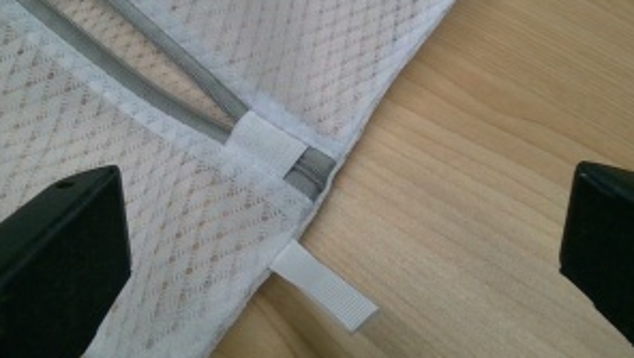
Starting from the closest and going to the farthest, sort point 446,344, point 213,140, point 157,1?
point 446,344 → point 213,140 → point 157,1

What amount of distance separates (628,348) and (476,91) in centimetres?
10.1

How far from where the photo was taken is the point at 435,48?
20.0 centimetres

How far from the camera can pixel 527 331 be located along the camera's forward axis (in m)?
0.15

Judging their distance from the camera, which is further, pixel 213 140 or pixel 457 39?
pixel 457 39

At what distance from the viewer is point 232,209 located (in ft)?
0.51

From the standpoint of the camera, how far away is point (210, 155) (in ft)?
0.54

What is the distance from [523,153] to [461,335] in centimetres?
7.4

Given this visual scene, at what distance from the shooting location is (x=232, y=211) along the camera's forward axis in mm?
156

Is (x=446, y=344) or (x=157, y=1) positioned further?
(x=157, y=1)

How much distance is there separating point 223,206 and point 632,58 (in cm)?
18.8

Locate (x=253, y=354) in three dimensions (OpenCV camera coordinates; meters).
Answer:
(-0.018, 0.050, 0.137)

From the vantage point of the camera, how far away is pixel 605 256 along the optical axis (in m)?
0.08

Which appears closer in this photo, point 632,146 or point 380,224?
point 380,224

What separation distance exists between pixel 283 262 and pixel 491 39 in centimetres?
13.7

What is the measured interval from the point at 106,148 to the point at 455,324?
13.0 cm

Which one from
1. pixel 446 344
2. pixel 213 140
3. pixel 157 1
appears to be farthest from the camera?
pixel 157 1

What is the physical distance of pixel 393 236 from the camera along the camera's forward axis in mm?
157

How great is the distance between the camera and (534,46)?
205 millimetres

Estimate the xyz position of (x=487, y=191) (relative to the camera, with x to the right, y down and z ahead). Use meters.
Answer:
(0.060, 0.004, 0.167)

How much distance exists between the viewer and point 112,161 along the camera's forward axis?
6.33 inches

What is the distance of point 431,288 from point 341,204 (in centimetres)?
3.9

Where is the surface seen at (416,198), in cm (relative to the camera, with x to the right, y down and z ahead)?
(3.5, 0.6, 16.4)
